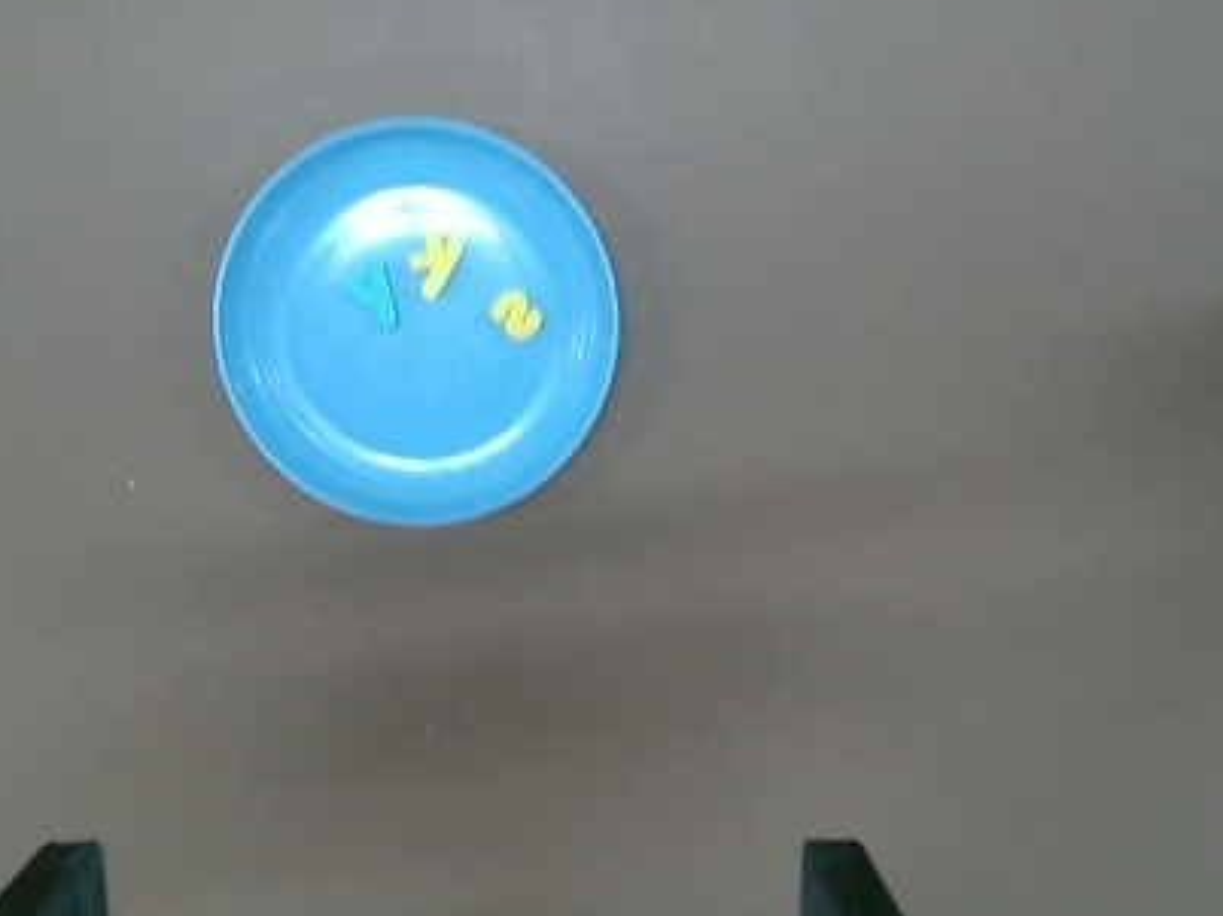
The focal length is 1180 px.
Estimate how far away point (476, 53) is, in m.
0.581
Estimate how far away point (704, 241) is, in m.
0.596
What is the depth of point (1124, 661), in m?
0.629
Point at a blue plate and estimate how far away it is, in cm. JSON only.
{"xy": [418, 293], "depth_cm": 59.0}
